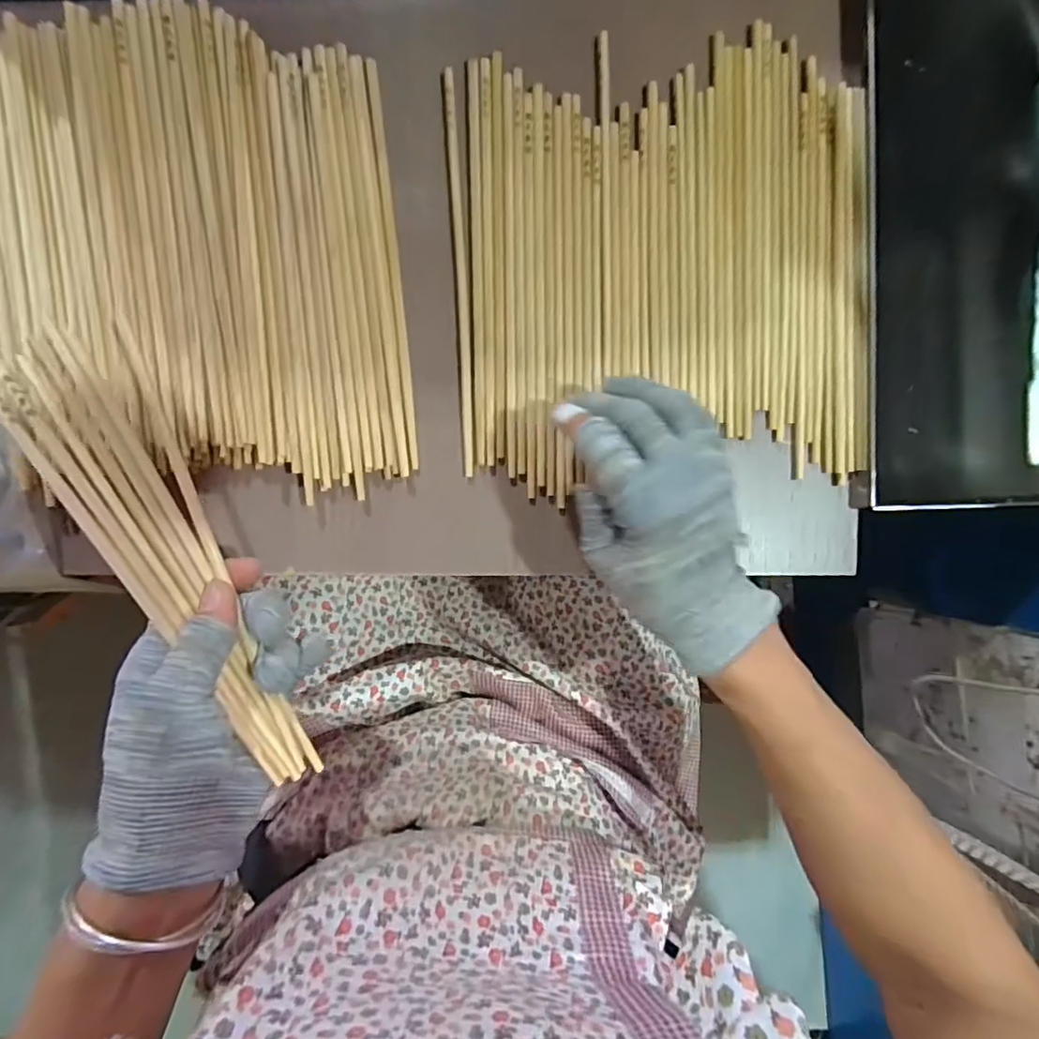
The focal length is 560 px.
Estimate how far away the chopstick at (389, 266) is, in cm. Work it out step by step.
Edges: (371, 60), (413, 474)
Physical span ≈ 24.4 cm
Span in the image = √((413 − 371)² + (474 − 60)²) = 416 px
Distance = focal length × physical span ÷ span in the image = 560 × 24.4 ÷ 416 = 32.8 cm
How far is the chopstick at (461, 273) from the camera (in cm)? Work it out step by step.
Edges: (450, 67), (471, 477)
Physical span ≈ 24.5 cm
Span in the image = √((471 − 450)² + (477 − 67)²) = 411 px
Distance = focal length × physical span ÷ span in the image = 560 × 24.5 ÷ 411 = 33.4 cm
